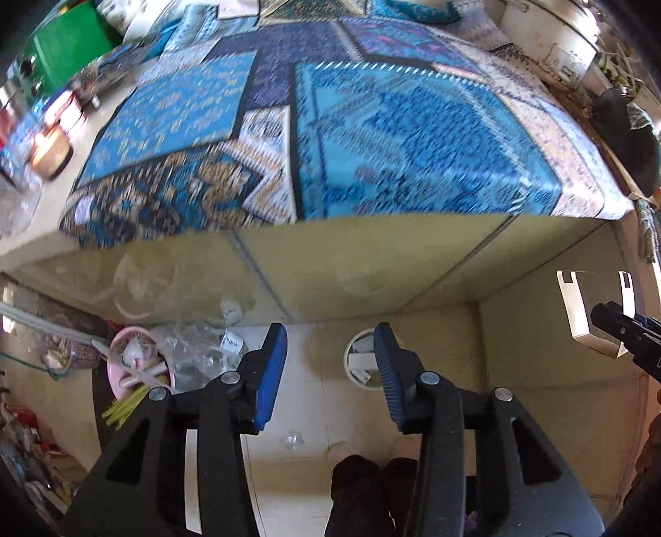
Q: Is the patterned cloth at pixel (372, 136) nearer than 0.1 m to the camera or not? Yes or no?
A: no
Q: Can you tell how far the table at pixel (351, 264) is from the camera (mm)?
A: 395 mm
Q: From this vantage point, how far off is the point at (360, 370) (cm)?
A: 68.2 cm
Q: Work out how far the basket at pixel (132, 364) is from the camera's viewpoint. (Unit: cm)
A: 57.0 cm
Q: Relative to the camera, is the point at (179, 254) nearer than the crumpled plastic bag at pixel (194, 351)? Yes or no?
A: yes
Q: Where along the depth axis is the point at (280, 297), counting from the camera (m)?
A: 0.541 m
